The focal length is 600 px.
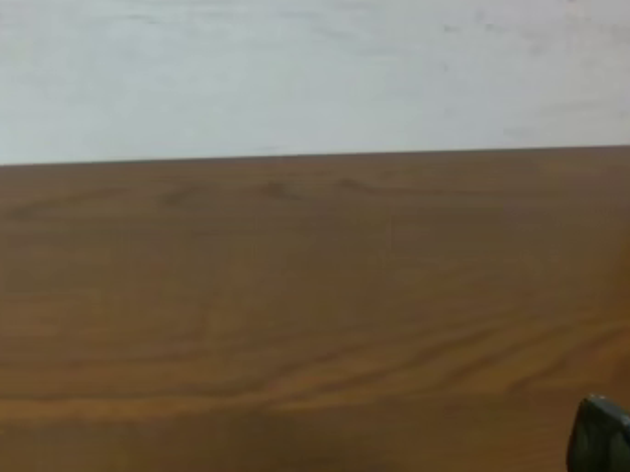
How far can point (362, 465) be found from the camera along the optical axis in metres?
0.301

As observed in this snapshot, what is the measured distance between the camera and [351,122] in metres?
0.613

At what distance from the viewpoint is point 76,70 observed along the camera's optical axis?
52.4 cm

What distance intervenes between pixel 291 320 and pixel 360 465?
118 millimetres

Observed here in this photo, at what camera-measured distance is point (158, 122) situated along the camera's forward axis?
566 mm

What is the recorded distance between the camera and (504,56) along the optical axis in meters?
0.615

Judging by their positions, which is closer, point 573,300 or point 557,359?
point 557,359

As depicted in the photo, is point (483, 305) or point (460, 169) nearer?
point (483, 305)

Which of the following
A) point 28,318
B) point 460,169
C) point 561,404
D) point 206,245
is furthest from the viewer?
point 460,169

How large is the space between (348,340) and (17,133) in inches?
14.94

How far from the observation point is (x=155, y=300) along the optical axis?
403mm

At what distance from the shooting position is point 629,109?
26.98 inches

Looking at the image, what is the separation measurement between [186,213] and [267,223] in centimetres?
7.1

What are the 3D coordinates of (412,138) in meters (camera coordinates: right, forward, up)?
(0.101, 0.641, 0.103)

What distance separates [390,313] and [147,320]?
0.533ft

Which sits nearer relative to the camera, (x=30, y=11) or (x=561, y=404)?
(x=561, y=404)

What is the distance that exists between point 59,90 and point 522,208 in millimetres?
439

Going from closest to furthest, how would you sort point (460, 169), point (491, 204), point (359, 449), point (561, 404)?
point (359, 449) < point (561, 404) < point (491, 204) < point (460, 169)

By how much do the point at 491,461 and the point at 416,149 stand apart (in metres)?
0.398

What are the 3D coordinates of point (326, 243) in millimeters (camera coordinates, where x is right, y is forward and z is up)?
(8, 483, -6)

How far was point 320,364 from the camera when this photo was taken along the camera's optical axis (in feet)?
1.182

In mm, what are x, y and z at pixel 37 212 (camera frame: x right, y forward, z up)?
(-240, 496, 21)

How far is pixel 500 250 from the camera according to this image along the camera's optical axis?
493 mm
